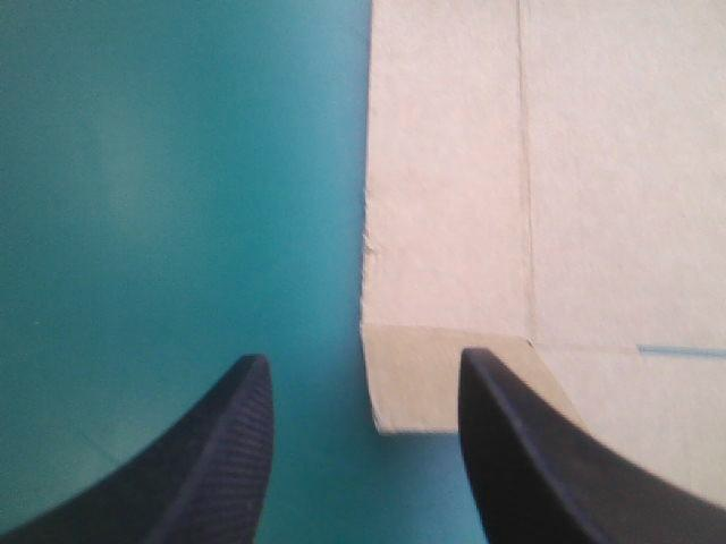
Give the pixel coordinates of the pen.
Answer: I don't see any pen in this image.
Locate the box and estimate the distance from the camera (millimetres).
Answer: x=545, y=170, 343 millimeters
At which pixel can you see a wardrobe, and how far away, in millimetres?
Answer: I can't tell, because I don't see any wardrobe.
